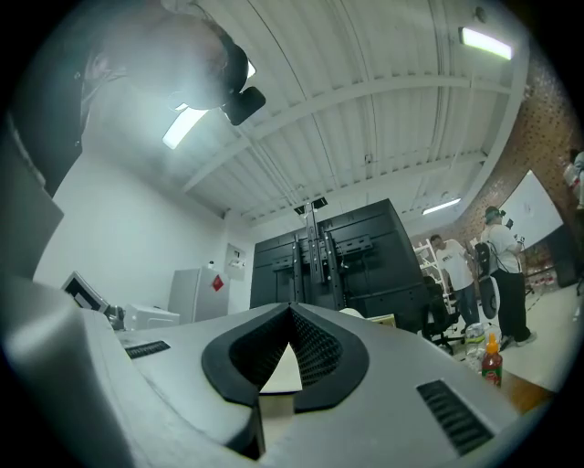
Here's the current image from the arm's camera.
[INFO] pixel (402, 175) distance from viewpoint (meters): 1.95
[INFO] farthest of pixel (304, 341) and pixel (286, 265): pixel (286, 265)
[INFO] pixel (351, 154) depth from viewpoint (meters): 1.79
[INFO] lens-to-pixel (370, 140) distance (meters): 1.57
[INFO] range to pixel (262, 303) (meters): 0.97
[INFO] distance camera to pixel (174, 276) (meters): 1.40
